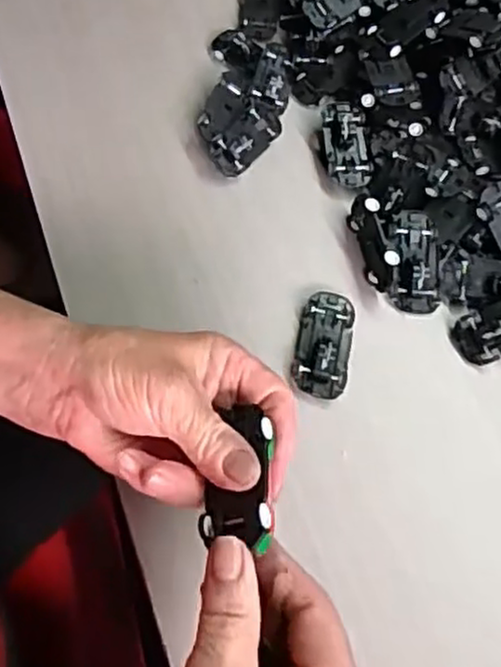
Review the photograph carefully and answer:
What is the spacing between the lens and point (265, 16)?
505 mm

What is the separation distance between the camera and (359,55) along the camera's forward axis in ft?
1.567

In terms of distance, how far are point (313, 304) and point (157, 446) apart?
15.5 cm

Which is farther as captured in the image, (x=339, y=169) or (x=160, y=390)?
(x=339, y=169)

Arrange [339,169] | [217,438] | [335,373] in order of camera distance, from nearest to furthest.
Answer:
[217,438] < [335,373] < [339,169]

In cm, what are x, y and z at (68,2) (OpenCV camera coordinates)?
(-14.9, -27.0, 50.0)

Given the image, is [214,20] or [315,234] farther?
[214,20]

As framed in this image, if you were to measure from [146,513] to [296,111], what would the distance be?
0.943 feet

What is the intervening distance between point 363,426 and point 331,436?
0.021m

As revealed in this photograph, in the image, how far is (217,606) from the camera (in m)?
0.282

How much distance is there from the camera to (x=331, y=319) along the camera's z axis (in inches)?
17.12

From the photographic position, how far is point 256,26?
50.3cm

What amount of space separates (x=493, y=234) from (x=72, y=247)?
0.274 meters

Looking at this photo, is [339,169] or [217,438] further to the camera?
[339,169]

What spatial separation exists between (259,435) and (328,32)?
318 millimetres

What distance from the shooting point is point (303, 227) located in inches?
17.83

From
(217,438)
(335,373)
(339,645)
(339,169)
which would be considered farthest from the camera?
(339,169)

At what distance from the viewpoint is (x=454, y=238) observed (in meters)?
0.455

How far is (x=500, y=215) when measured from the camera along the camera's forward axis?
44.9 cm

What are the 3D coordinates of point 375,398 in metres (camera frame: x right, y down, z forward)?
(0.072, 0.033, 0.429)

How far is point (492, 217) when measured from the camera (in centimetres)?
44.9

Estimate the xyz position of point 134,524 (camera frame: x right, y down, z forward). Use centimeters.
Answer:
(-6.4, 9.7, 39.6)

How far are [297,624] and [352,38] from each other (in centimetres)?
38.9
